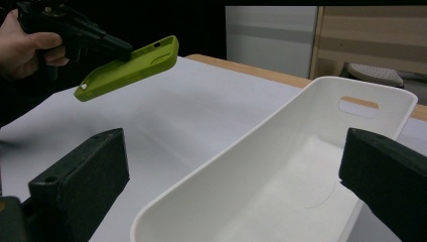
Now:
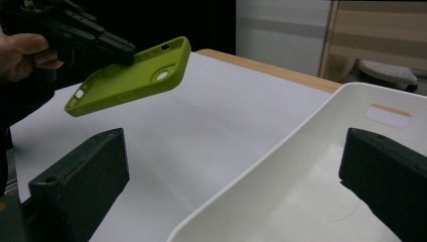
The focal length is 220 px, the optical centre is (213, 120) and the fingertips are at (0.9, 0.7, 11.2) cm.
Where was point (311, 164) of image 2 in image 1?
[290, 156]
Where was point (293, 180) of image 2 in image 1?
[271, 171]
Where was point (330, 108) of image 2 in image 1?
[303, 100]
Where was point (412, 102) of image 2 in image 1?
[379, 93]
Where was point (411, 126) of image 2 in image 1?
[379, 116]
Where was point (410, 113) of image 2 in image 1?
[377, 103]
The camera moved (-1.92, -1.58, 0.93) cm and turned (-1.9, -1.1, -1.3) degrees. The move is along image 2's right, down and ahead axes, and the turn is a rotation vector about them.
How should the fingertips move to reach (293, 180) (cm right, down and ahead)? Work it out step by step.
Match in image 1: (271, 171)
Lens distortion: small
Corrected for the turn = (271, 171) rotated by (1.9, 1.1, 1.3) degrees = (274, 165)
Parallax in x = 274 - 293 = -19 px
Pixels from centre = 274 - 213 = 61 px
Depth = (focal length * move right - pixels from centre * move ahead) / parallax = (220 * (-1.92) - 61 * 0.93) / (-19) = (-422.4 - 56.73) / (-19) = -479.13 / (-19) = 25.2 cm
Right of the camera ≈ 9.3 cm
Down from the camera ≈ 7.0 cm
From the fingertips = (right, down, depth) - fingertips = (9.3, 7.0, 25.2) - (0.9, 0.7, 11.2) = (8.4, 6.3, 14.0) cm
Between the fingers? no
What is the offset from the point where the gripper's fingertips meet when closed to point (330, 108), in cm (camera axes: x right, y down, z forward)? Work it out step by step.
Match in image 1: (303, 100)
Lens distortion: small
Corrected for the turn = (303, 100) rotated by (1.9, 1.1, 1.3) degrees = (309, 95)
Parallax in x = 309 - 330 = -21 px
Pixels from centre = 309 - 213 = 96 px
Depth = (focal length * move right - pixels from centre * move ahead) / parallax = (220 * (-1.92) - 96 * 0.93) / (-21) = (-422.4 - 89.28) / (-21) = -511.68 / (-21) = 24.4 cm
Right of the camera ≈ 13.2 cm
Down from the camera ≈ -1.4 cm
From the fingertips = (right, down, depth) - fingertips = (13.2, -1.4, 24.4) - (0.9, 0.7, 11.2) = (12.3, -2.1, 13.2) cm
Between the fingers? no
